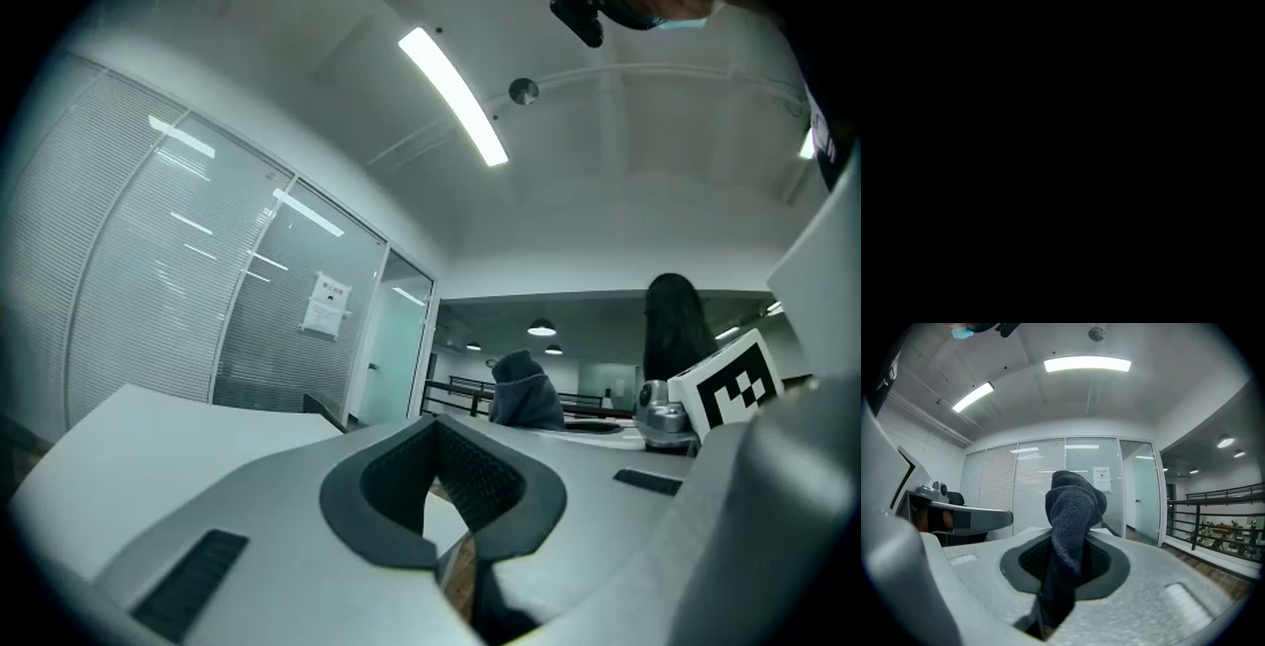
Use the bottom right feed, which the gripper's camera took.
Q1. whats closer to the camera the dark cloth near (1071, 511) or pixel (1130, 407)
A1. the dark cloth near (1071, 511)

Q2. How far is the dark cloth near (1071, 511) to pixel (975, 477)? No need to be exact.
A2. 3.2 m

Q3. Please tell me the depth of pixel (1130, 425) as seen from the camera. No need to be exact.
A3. 1.9 m

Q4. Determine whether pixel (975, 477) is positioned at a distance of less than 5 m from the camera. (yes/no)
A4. yes

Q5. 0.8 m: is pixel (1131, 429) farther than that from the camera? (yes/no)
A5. yes

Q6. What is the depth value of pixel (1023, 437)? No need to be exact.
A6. 2.1 m

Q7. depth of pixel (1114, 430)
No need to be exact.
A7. 1.9 m

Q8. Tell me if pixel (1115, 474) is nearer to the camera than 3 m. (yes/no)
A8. yes

